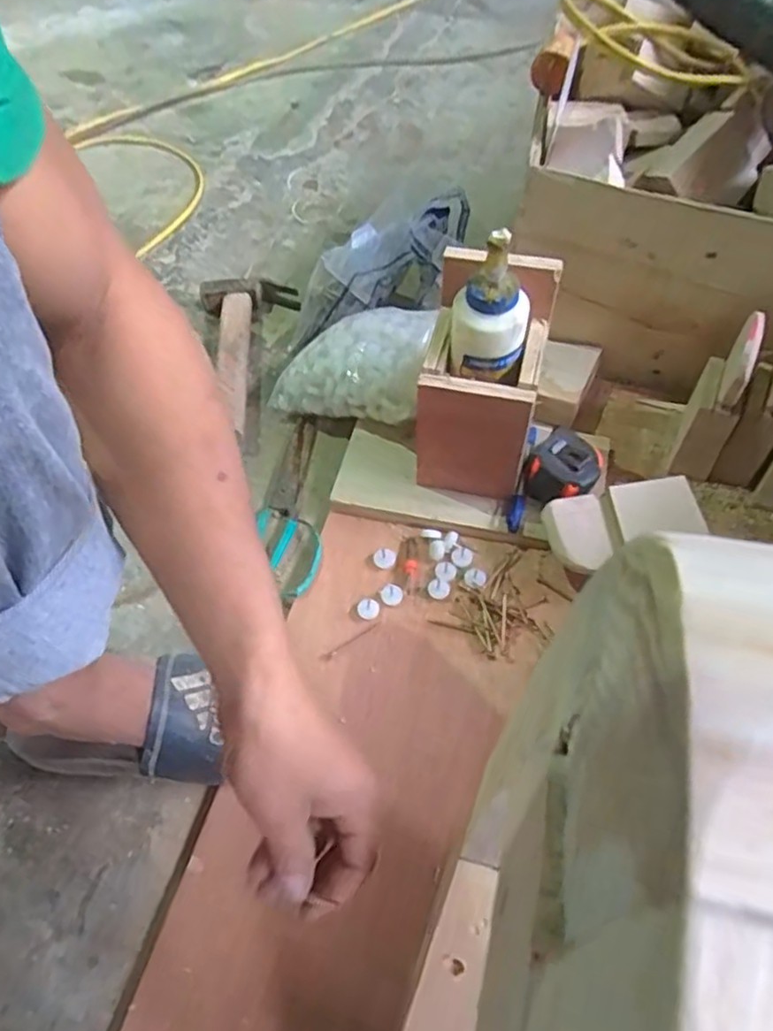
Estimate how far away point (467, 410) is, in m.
0.54
